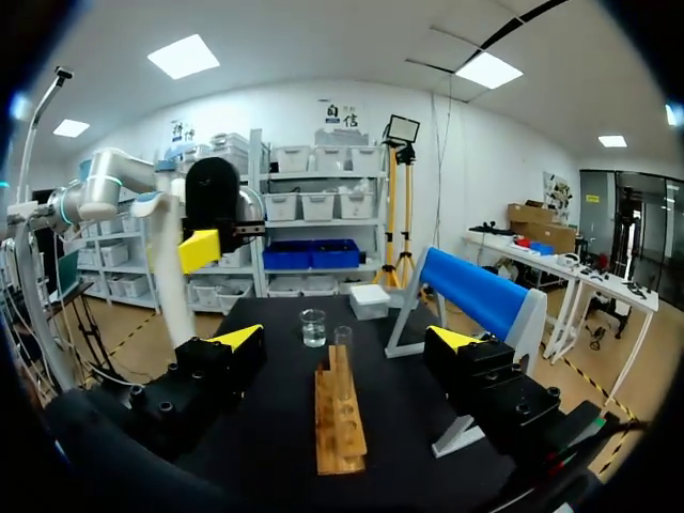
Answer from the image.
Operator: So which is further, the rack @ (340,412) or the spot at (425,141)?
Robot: spot at (425,141)
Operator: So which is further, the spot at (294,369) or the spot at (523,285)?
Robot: spot at (523,285)
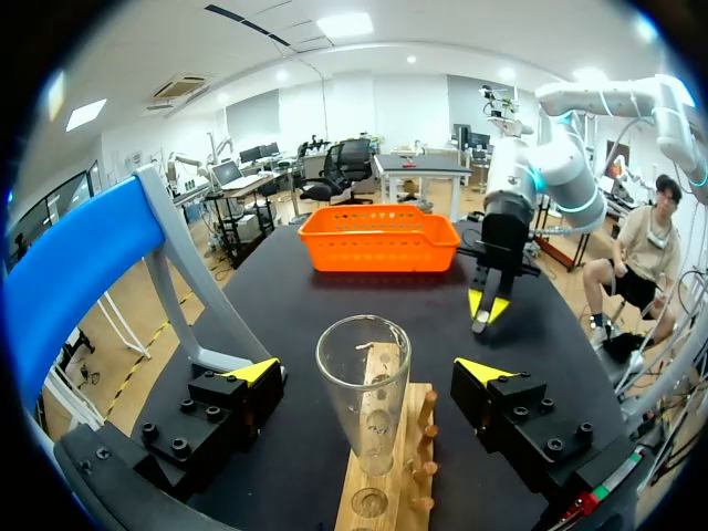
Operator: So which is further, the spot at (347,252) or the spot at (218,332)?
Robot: spot at (347,252)
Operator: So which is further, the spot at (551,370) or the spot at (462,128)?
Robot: spot at (462,128)
